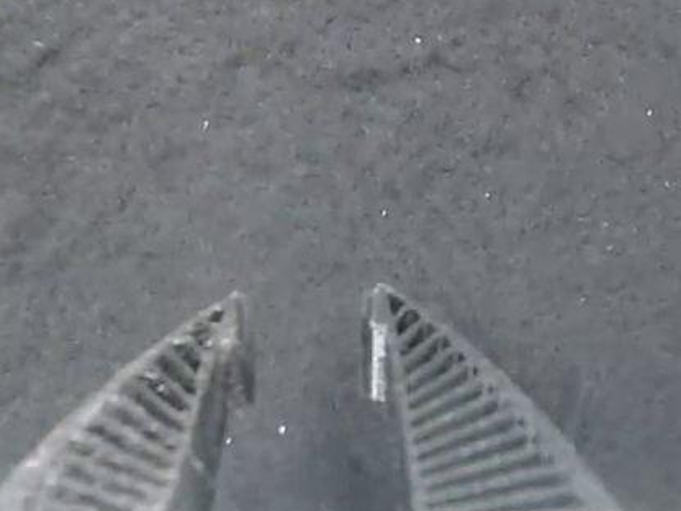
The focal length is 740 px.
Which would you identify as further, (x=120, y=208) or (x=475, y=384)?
(x=120, y=208)

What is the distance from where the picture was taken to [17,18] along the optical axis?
160 millimetres

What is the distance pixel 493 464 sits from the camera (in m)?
0.098

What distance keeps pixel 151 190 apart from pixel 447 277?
68mm

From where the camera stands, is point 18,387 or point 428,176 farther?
point 428,176

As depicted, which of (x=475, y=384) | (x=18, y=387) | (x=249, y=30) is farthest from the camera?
(x=249, y=30)

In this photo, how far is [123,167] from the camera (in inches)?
6.26

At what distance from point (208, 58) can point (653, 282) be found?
0.114m

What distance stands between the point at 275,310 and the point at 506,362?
0.170 feet

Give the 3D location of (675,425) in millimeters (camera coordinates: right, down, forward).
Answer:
(74, 37, 169)

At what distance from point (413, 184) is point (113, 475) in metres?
0.098

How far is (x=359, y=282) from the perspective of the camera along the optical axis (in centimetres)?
16.3

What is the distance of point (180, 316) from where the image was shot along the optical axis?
0.155m

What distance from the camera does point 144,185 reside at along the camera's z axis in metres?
0.159

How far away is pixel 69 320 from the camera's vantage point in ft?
0.496

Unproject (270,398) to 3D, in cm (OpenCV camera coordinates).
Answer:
(-1.4, 3.0, 15.5)

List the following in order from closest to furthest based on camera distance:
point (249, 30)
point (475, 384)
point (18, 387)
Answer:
point (475, 384) < point (18, 387) < point (249, 30)

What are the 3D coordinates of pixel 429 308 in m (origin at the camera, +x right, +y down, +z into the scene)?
(0.020, 0.012, 0.164)

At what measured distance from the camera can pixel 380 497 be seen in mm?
155

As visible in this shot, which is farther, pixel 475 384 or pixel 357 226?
pixel 357 226

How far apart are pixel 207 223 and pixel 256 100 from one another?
0.100 feet

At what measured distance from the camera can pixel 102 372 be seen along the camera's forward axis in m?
0.150
